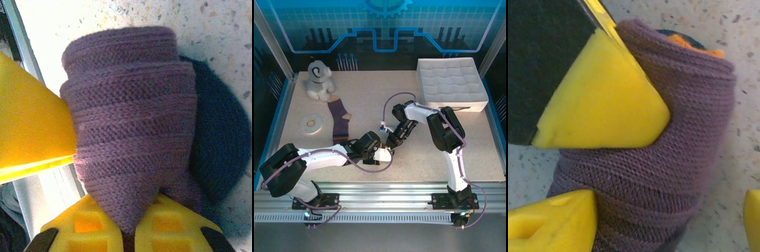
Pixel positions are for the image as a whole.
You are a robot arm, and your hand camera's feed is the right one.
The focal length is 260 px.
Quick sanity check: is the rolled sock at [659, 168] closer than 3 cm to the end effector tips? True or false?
True.
